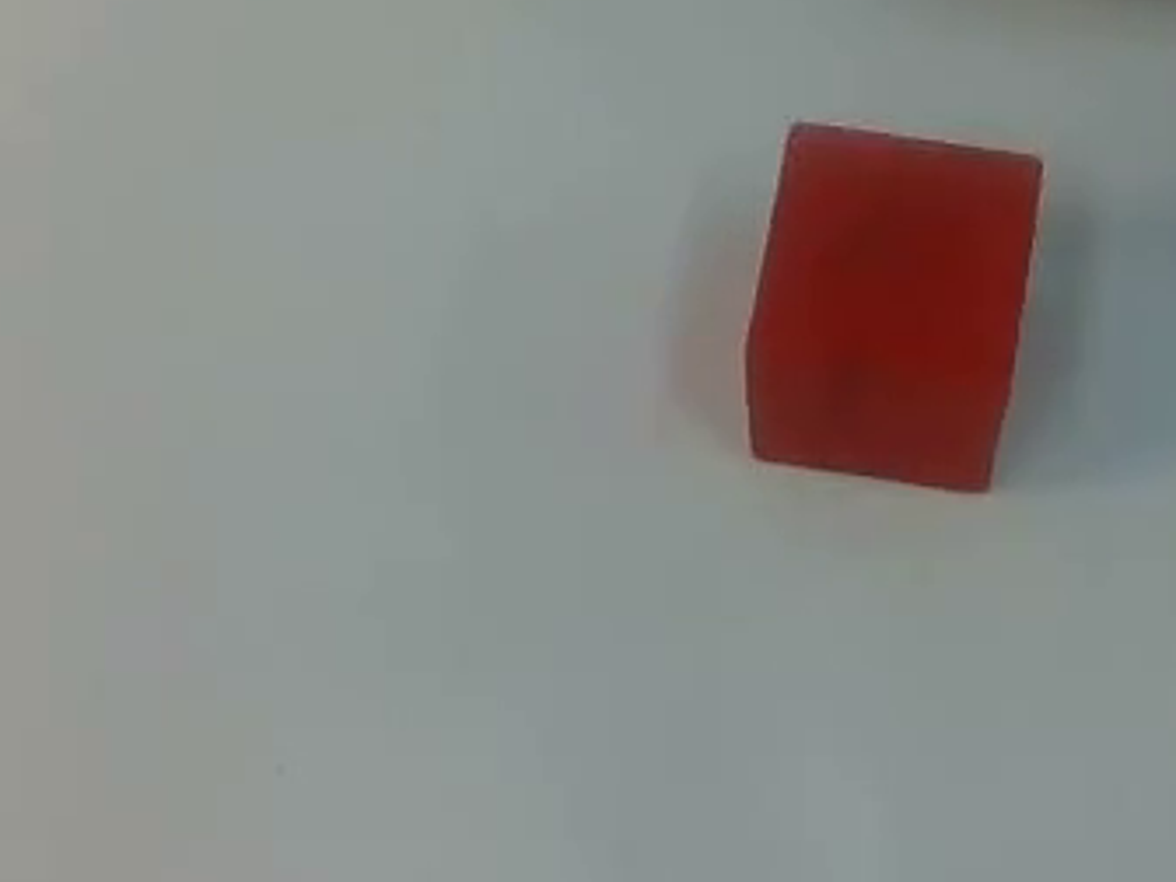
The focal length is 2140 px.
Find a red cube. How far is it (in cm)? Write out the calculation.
Position in the image: (887, 302)
Endpoints: (864, 474), (915, 138)
Size in the image = √((915 - 864)² + (474 - 138)²) = 340 px
Physical size ≈ 6.5 cm
Depth = focal length × physical size / size in the image = 2140 × 6.5 / 340 = 40.9 cm
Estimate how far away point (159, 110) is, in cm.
46.0
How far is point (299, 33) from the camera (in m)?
0.468
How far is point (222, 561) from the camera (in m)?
0.422
